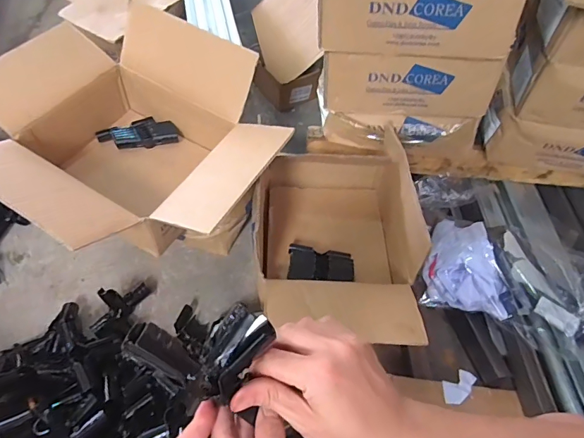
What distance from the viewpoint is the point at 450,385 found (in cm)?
77.8

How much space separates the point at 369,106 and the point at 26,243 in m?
0.801

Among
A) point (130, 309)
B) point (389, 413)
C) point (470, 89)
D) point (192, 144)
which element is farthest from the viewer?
point (192, 144)

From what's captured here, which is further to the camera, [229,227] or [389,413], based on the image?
[229,227]

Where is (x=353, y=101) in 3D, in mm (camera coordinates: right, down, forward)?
(118, -228, 812)

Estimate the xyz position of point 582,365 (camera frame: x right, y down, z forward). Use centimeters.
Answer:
(51.3, 26.0, 75.4)

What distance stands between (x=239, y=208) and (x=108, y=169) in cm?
30.2

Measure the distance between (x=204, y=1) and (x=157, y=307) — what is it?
0.854m

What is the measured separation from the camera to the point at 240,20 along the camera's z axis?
148.5 centimetres

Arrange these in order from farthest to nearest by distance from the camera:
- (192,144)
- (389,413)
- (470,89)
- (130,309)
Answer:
1. (192,144)
2. (130,309)
3. (470,89)
4. (389,413)

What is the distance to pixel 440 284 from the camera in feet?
2.740

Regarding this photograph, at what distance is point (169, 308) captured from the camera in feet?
2.830

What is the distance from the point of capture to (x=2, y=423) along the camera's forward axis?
0.659 meters

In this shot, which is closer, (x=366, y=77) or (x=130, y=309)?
(x=366, y=77)

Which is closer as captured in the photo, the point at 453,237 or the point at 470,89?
the point at 470,89

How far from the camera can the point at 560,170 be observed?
928 mm

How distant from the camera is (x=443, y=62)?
28.26 inches

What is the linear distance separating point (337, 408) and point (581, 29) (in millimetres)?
685

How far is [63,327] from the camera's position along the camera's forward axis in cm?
73.4

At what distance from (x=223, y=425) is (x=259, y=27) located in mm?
1184

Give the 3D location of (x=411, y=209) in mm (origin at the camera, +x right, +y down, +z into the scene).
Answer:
(211, -17, 747)

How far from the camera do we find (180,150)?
3.071 ft

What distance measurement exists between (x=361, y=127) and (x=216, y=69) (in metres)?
0.312
